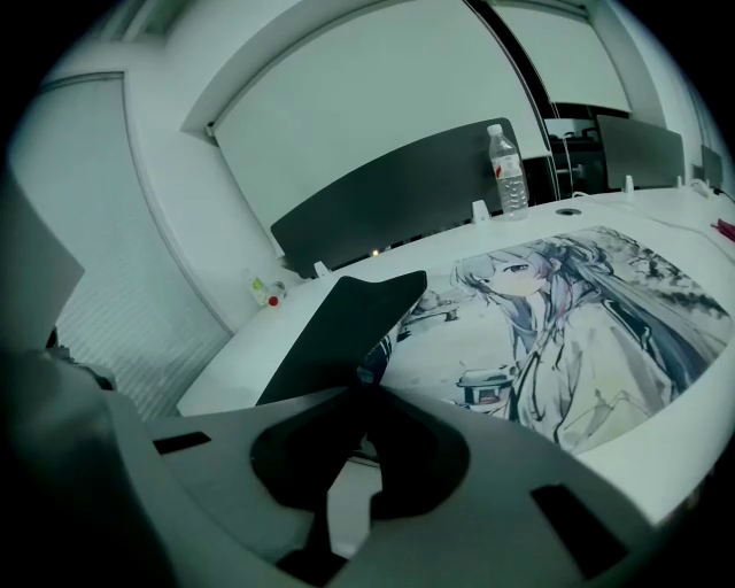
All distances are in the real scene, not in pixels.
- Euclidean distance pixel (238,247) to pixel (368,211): 0.62 m
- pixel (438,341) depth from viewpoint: 0.17 m
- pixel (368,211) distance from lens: 0.47 m
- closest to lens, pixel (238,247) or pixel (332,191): pixel (332,191)
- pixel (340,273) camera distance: 0.54 m
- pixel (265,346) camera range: 0.35 m
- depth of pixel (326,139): 0.50 m
